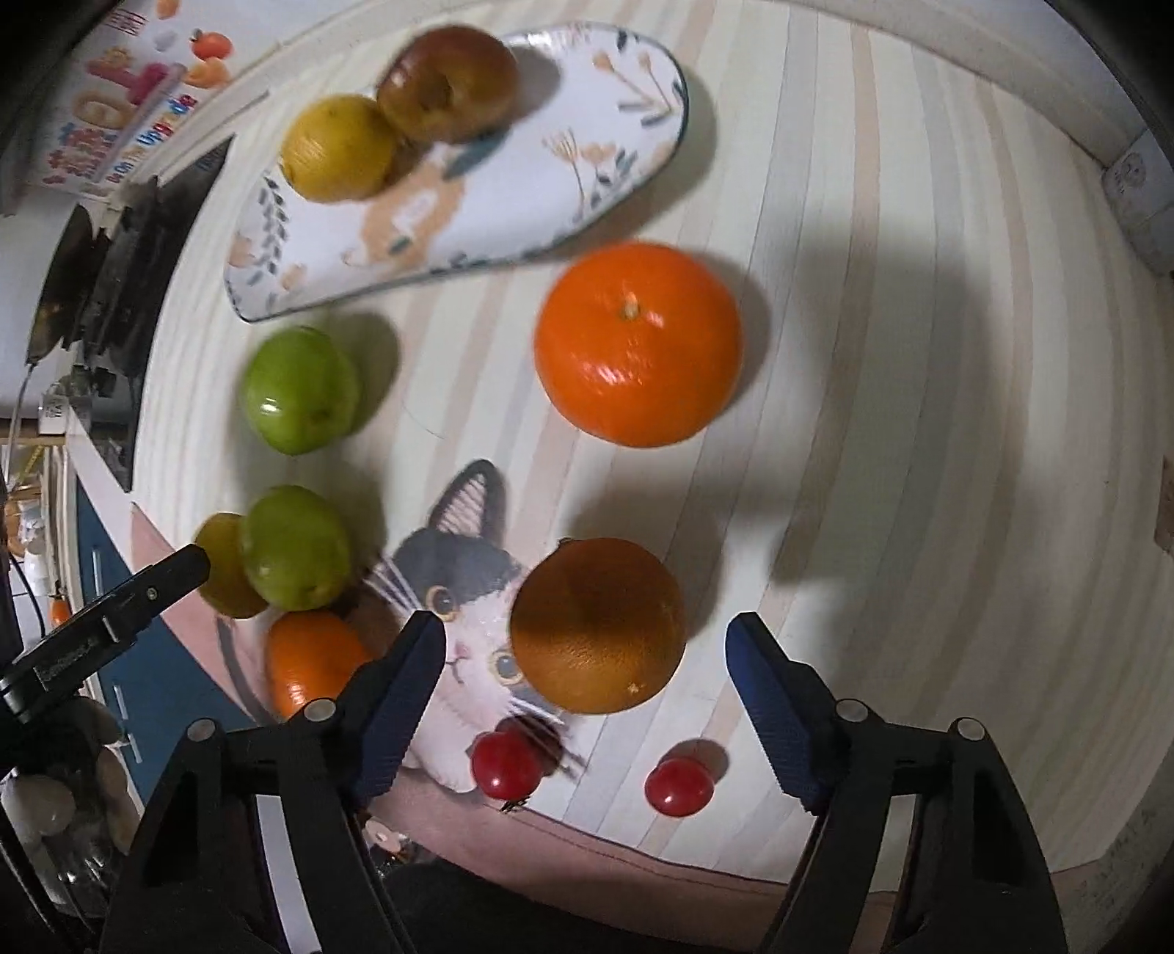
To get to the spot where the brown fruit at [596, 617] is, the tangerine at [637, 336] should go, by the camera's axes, 0.4 in to the left, 2.9 in down and 0.2 in forward.
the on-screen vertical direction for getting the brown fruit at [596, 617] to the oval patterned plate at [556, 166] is up
